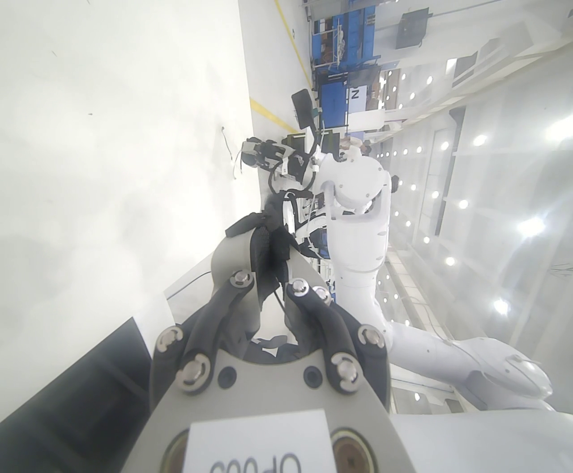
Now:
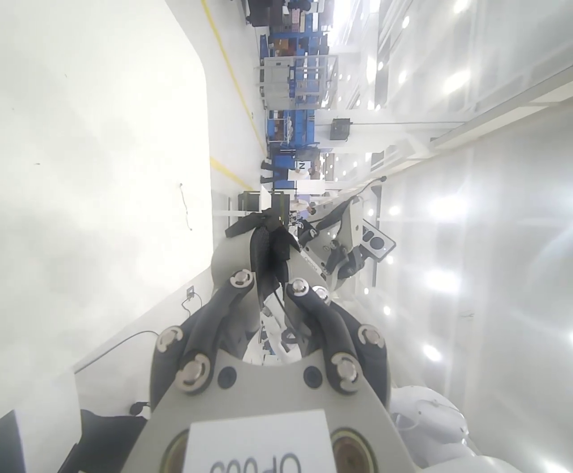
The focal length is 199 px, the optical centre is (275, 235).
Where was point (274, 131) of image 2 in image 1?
[321, 51]
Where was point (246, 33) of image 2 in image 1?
out of view
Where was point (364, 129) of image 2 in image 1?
[451, 20]
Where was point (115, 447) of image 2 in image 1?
hidden
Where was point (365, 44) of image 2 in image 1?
out of view
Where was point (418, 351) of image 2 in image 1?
[484, 303]
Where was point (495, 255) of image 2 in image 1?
out of view
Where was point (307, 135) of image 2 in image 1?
[363, 47]
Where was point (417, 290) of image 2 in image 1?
[495, 238]
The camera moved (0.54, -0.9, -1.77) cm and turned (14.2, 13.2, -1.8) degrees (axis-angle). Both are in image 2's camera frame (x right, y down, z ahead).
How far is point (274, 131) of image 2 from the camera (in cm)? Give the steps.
Same point in image 1: (321, 51)
Lens distortion: small
With the camera's turn undone = (321, 51) rotated by (-14.2, -13.2, 1.8) degrees = (275, 130)
Shift in x = 275 - 274 = 1 px, too small to triangulate
Depth ~ 549.0 cm
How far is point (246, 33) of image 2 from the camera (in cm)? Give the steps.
Same point in image 1: out of view, so can't triangulate
Depth ~ 345.3 cm
